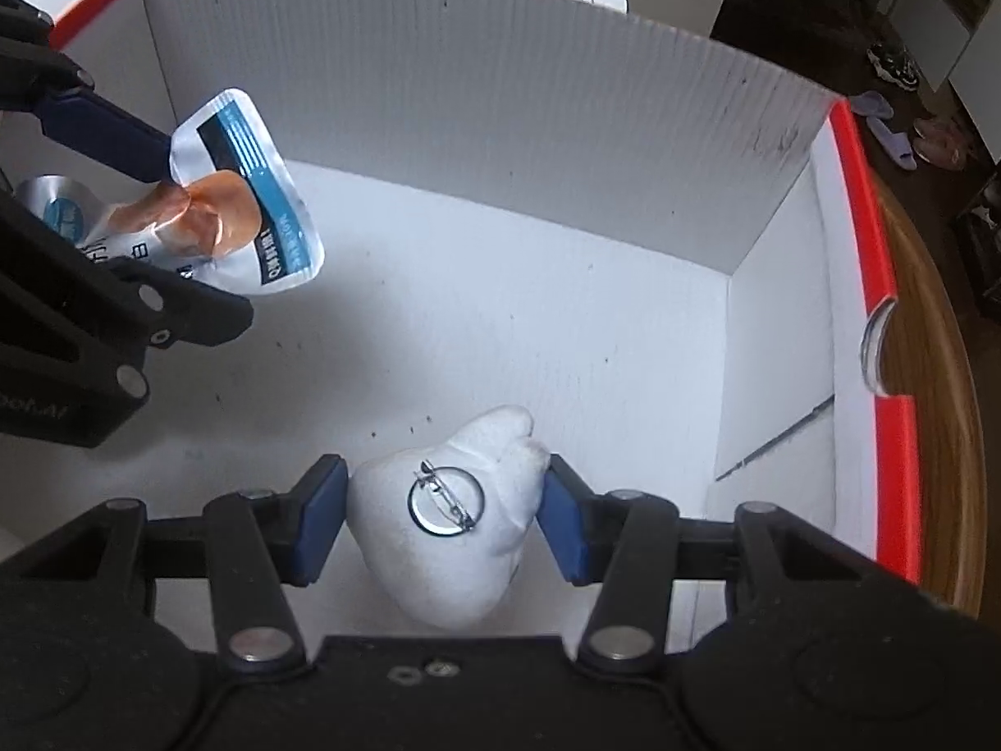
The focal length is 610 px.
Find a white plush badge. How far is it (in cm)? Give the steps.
Position in the image: (441, 518)
Edge pixels: (368, 565), (541, 492)
Apparent size = sqrt((541 - 368)^2 + (565 - 492)^2) = 188 px
True size ≈ 4.4 cm
Distance = focal length * true size / apparent size = 610 * 4.4 / 188 = 14.3 cm
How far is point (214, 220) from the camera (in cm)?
17.4
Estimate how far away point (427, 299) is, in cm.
24.5
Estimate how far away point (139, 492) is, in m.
0.195
